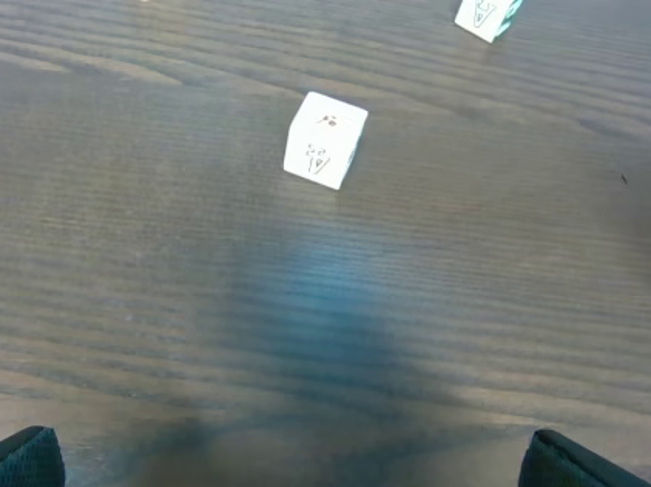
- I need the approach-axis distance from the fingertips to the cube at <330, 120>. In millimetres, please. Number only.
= 169
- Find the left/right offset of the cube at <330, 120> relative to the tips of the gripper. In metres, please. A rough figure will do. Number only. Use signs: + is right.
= 0.02
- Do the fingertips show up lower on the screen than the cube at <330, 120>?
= yes
